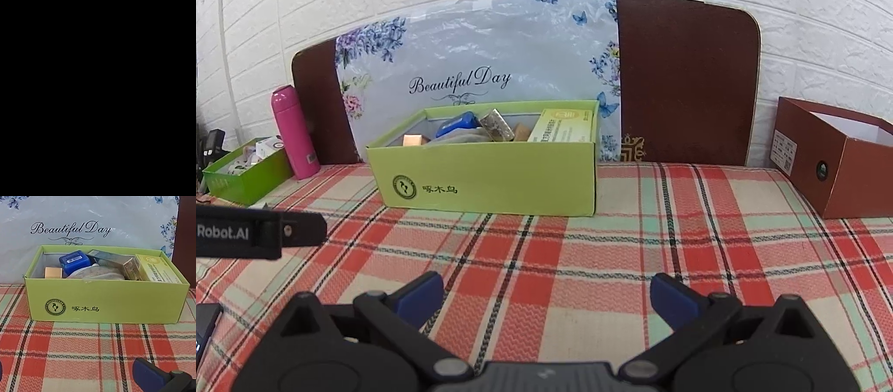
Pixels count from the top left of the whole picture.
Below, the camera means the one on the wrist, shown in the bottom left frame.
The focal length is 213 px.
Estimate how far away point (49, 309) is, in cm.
36.0
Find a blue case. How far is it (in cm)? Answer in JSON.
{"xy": [74, 261], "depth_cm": 40.7}
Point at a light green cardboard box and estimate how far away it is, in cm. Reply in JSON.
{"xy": [107, 299], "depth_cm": 33.9}
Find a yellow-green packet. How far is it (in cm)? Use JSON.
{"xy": [154, 269], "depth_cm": 36.5}
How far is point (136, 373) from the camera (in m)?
0.132
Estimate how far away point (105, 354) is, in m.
0.313
